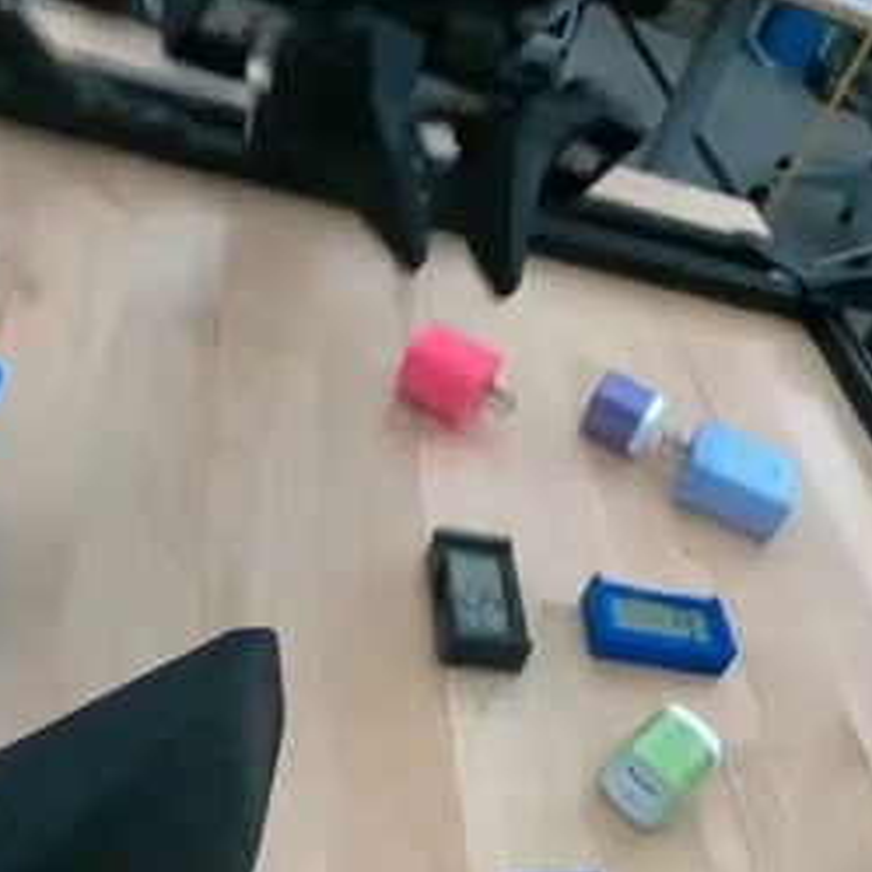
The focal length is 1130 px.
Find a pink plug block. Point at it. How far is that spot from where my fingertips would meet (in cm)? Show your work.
Where the fingertips would meet: at (639, 666), depth ≈ 10.9 cm
Pink plug block: at (446, 372), depth ≈ 54.0 cm
Forward = object depth - fingertip depth = 54.0 - 10.9 = 43.1 cm
Right of the fingertips ≈ -5.0 cm
Down from the fingertips ≈ -6.7 cm
Straight-line distance = √(forward² + right² + down²) = √(43.1² + (-5.0)² + (-6.7)²) = 43.9 cm
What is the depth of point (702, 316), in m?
0.742
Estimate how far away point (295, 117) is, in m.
0.388
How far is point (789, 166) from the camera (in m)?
3.196
